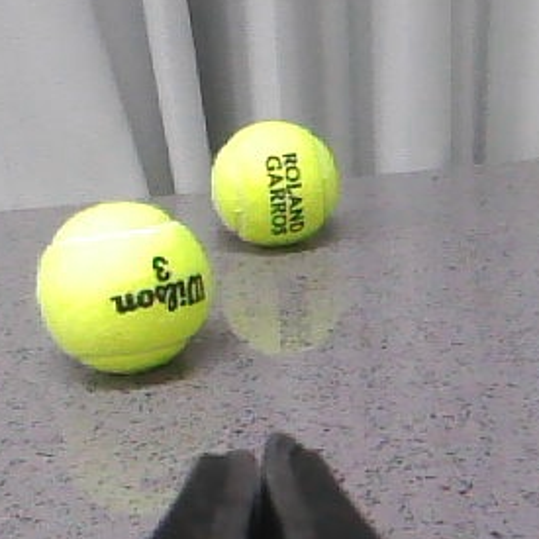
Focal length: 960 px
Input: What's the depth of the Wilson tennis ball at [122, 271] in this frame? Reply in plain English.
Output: Depth: 0.353 meters.
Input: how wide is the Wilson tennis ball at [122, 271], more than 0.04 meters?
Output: yes
